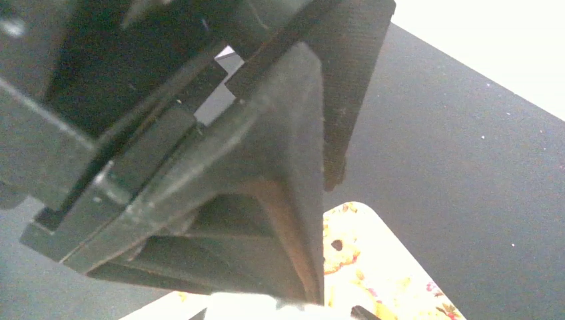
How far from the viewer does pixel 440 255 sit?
0.28 meters

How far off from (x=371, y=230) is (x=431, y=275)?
6.6 cm

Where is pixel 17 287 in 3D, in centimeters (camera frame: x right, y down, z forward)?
(-24.0, 11.6, 26.3)

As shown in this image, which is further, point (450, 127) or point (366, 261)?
point (450, 127)

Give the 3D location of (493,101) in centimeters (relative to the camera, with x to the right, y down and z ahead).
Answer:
(31.5, -8.8, 42.0)

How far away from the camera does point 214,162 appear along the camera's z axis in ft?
0.11

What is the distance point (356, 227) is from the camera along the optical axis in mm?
291

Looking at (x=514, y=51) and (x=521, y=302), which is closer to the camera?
(x=521, y=302)

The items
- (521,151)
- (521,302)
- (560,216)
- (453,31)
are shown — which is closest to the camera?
(521,302)

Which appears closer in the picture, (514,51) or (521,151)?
(521,151)

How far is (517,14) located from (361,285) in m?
0.45

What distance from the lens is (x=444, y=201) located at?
0.32 m

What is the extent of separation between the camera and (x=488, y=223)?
29.8cm

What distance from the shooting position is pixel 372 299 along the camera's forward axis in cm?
25.2

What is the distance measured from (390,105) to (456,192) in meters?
0.15

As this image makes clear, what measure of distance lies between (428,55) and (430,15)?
0.293 feet

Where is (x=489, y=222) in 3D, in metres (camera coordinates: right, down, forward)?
(0.220, 0.064, 0.299)

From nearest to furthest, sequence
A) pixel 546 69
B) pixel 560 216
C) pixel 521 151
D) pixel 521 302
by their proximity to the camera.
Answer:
pixel 521 302, pixel 560 216, pixel 521 151, pixel 546 69

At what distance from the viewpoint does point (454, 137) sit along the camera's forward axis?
1.230 feet

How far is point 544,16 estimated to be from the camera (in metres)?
0.39

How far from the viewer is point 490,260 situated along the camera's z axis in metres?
0.28

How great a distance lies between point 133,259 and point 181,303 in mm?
220

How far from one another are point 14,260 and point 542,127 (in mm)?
637
